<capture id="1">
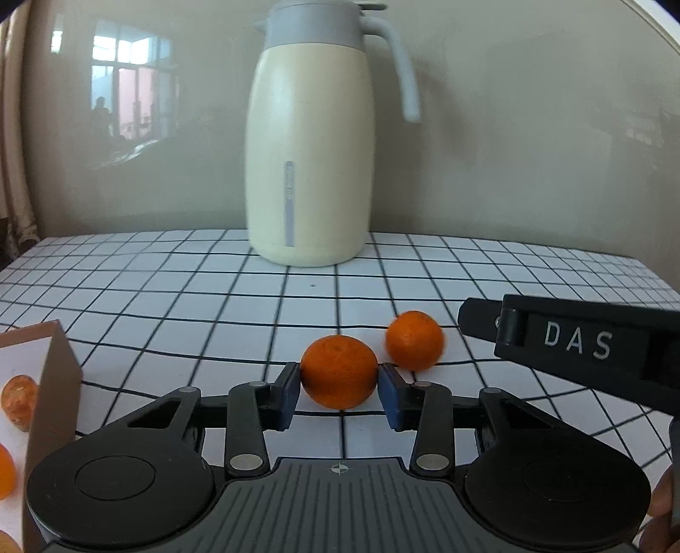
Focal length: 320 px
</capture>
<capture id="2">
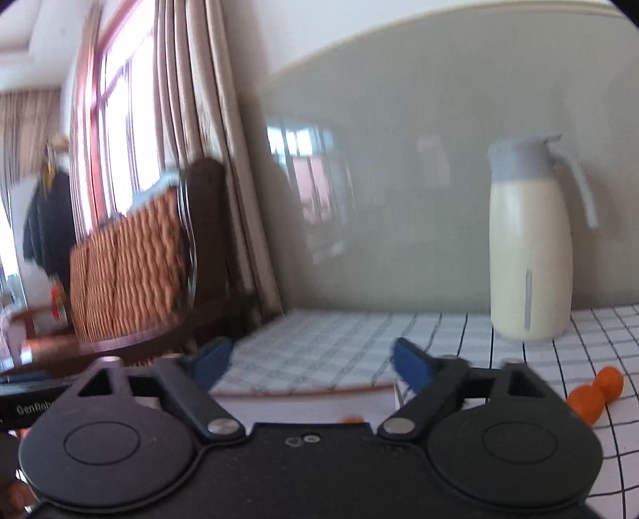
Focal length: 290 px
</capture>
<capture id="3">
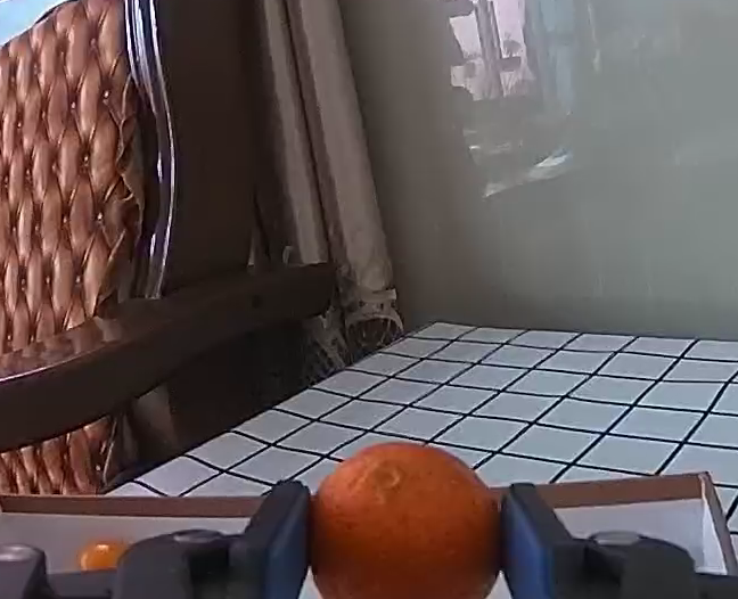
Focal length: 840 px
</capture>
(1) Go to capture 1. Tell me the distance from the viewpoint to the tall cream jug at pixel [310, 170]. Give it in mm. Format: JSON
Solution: {"answer_mm": 259}
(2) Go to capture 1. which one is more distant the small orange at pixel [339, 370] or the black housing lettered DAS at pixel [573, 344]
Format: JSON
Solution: {"answer": "small orange"}
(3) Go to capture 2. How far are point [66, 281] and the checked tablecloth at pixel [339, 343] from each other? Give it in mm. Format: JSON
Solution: {"answer_mm": 2078}
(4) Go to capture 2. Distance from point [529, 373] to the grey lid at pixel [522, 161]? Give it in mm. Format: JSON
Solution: {"answer_mm": 334}
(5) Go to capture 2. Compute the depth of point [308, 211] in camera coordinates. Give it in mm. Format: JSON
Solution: {"answer_mm": 638}
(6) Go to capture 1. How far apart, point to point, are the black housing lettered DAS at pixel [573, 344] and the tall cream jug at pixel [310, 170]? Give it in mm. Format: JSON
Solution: {"answer_mm": 245}
